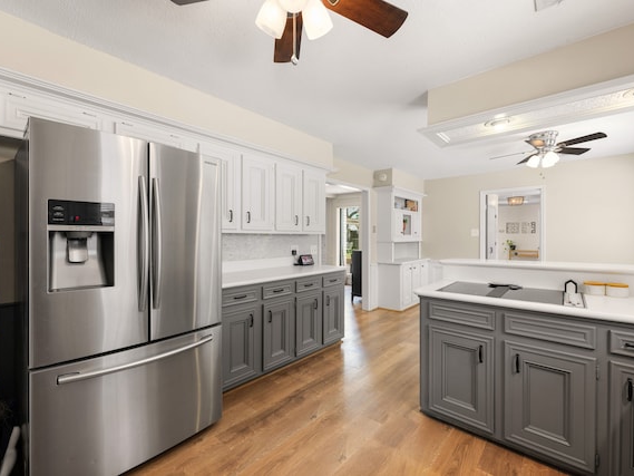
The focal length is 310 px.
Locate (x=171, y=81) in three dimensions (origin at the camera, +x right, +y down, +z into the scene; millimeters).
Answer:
(-1176, -1262, 2562)

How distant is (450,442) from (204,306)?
71.6 inches

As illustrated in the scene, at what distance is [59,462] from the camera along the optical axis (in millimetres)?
1520

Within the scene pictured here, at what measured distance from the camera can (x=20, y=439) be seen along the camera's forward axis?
171 cm

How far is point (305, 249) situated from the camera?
415 centimetres

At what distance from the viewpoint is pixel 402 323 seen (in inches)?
182

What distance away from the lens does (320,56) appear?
2.15 m

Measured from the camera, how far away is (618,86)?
1851 millimetres

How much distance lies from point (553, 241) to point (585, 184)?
102 centimetres

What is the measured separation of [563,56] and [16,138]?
11.3ft

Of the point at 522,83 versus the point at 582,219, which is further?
the point at 582,219

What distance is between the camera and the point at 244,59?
7.34 feet

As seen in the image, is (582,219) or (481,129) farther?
(582,219)

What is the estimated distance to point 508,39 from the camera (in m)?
1.94

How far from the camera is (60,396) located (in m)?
1.52

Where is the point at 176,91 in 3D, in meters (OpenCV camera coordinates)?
(-1.15, -1.20, 2.60)

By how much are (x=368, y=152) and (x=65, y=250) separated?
3.71 metres

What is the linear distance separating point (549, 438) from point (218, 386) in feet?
6.69

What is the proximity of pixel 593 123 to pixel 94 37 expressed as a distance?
15.3 feet

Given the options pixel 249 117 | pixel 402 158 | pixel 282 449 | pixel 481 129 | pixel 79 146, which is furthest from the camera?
pixel 402 158

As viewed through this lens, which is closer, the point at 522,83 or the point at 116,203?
the point at 116,203

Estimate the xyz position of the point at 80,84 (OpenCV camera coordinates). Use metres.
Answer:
(-1.55, -1.01, 2.09)

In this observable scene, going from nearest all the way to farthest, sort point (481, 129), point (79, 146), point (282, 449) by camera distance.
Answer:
point (79, 146) → point (282, 449) → point (481, 129)
